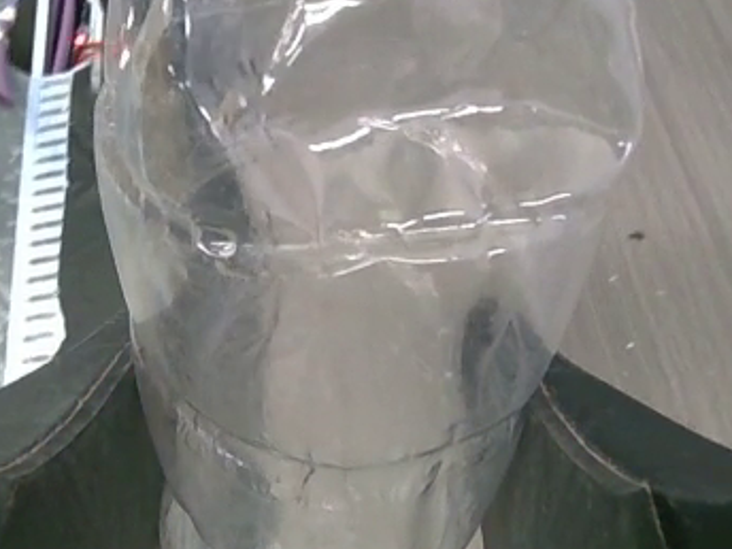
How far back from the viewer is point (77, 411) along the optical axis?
9.0cm

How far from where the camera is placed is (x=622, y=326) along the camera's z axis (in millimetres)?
398

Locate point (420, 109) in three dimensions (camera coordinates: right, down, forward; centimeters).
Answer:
(0.5, -1.6, 7.8)

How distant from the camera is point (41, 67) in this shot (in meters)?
0.50

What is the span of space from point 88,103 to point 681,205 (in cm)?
33.4

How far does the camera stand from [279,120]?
7.8cm

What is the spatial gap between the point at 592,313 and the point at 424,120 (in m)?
0.34

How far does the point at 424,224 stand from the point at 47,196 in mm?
419

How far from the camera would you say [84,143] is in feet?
1.53

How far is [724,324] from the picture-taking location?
39.4cm

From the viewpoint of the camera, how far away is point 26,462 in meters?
0.07

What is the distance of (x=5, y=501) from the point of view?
0.07 meters

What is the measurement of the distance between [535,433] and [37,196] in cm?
41.5

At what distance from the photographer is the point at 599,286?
0.41m

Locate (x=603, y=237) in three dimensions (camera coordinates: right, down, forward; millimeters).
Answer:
(118, -19, 418)

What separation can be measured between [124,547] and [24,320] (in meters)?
0.35

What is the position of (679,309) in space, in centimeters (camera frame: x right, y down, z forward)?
(14.8, 1.6, 39.9)
